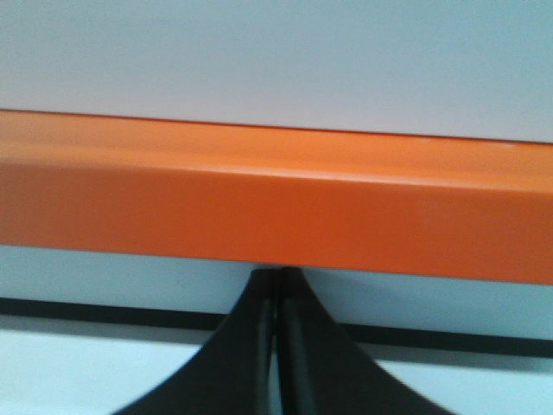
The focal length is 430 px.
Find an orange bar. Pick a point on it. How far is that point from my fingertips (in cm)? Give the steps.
Where the fingertips would meet: pixel (279, 301), depth ≈ 12.0 cm
Orange bar: pixel (442, 207), depth ≈ 8.2 cm
Forward = object depth - fingertip depth = 8.2 - 12.0 = -3.8 cm
Right of the fingertips ≈ 3.1 cm
Down from the fingertips ≈ -2.8 cm
Straight-line distance = √(forward² + right² + down²) = √((-3.8)² + 3.1² + (-2.8)²) = 5.6 cm
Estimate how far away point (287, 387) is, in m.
0.090
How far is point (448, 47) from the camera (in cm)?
8.2
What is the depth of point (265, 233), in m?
0.087
